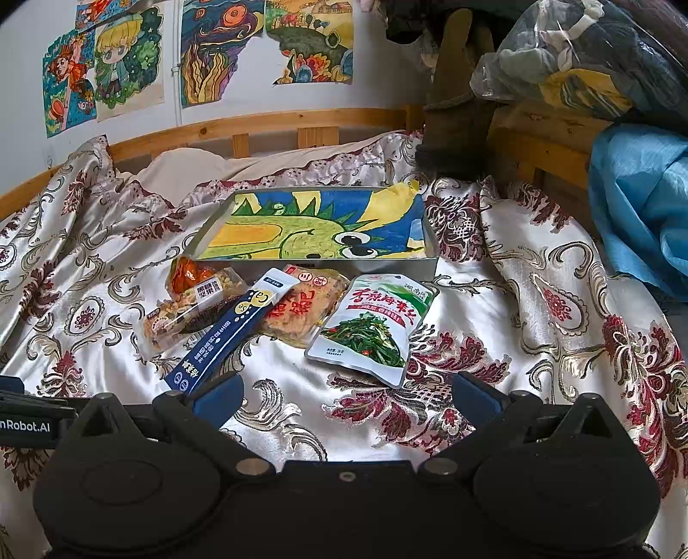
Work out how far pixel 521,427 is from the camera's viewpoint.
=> About 67 mm.
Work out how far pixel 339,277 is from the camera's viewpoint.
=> About 378 mm.
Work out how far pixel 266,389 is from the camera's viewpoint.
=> About 268 mm.
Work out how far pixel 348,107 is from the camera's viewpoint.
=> About 849 mm.
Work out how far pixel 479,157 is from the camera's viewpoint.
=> About 566 mm.
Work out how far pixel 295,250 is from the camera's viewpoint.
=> About 478 mm.
